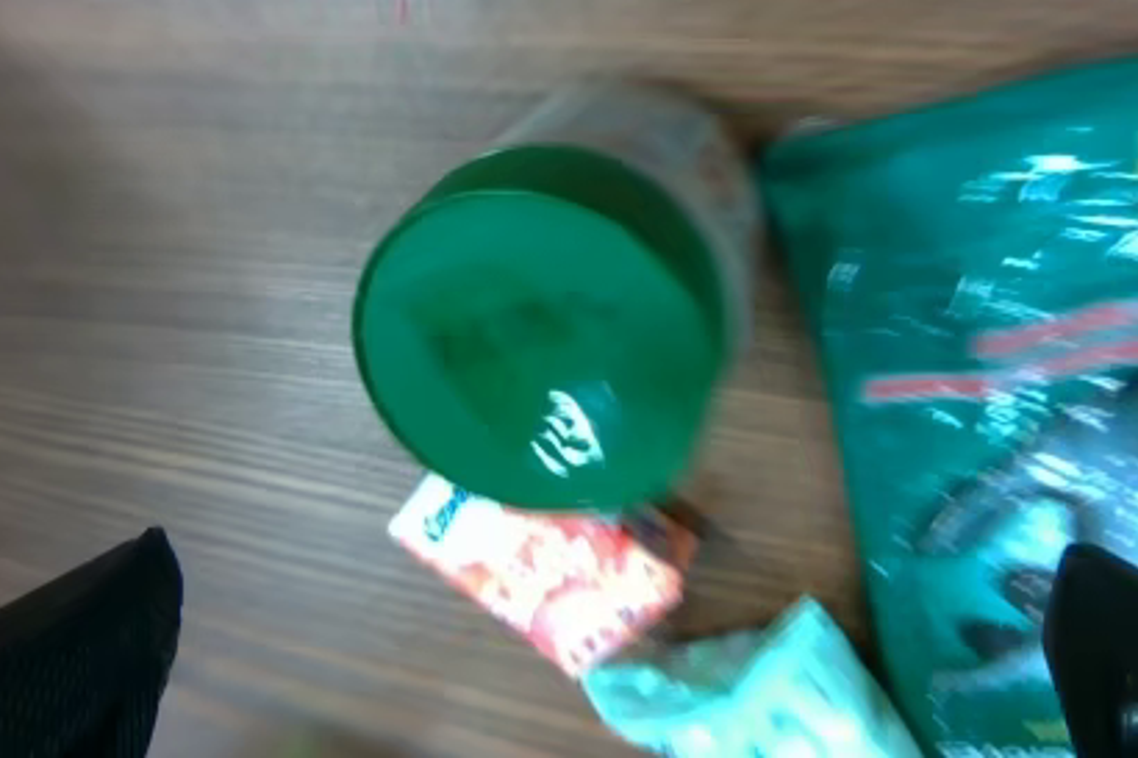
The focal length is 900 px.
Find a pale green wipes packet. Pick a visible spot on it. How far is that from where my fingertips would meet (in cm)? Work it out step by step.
Where the fingertips would meet: pixel (611, 586), depth ≈ 9.5 cm
Pale green wipes packet: pixel (767, 692), depth ≈ 23.9 cm
Ahead = object depth - fingertip depth = 23.9 - 9.5 = 14.4 cm
Right of the fingertips ≈ 4.1 cm
Down from the fingertips ≈ 8.2 cm
Distance = sqrt(ahead^2 + right^2 + down^2) = sqrt(14.4^2 + 4.1^2 + 8.2^2) = 17.1 cm
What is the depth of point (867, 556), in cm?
24.8
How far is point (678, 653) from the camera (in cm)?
27.5
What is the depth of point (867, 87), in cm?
20.7
